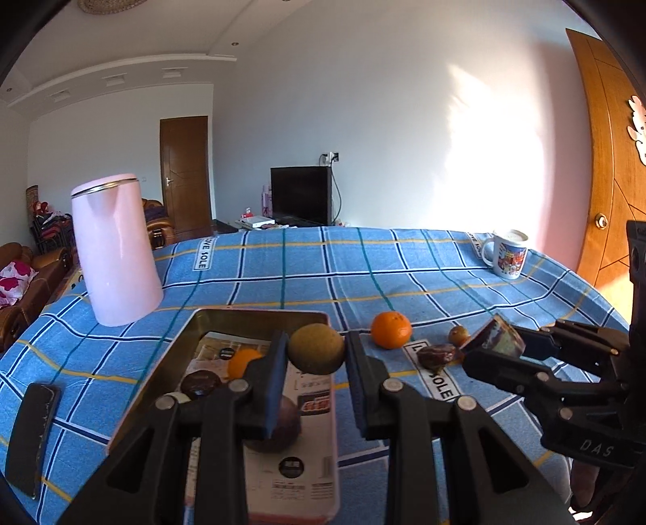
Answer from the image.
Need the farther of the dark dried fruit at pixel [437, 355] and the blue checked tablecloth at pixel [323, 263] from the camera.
The blue checked tablecloth

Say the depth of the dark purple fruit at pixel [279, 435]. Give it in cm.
13.4 cm

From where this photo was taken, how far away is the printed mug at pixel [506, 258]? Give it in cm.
41.8 cm

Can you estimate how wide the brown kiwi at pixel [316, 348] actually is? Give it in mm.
27 mm

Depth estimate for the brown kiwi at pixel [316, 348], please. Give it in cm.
10.7 cm

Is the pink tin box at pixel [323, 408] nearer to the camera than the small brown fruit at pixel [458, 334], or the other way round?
The pink tin box

